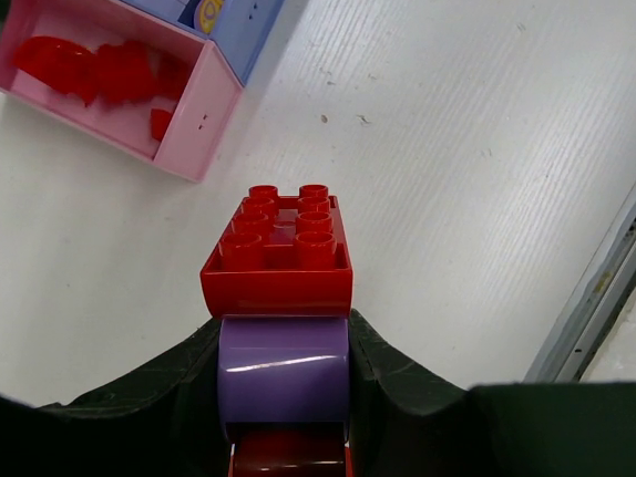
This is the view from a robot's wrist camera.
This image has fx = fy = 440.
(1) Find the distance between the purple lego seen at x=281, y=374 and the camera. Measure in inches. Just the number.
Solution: 4.0
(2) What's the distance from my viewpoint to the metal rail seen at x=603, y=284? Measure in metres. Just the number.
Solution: 0.296
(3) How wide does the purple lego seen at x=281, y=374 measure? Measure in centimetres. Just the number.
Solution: 3.1
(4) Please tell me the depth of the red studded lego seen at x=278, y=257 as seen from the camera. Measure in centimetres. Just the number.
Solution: 11.0
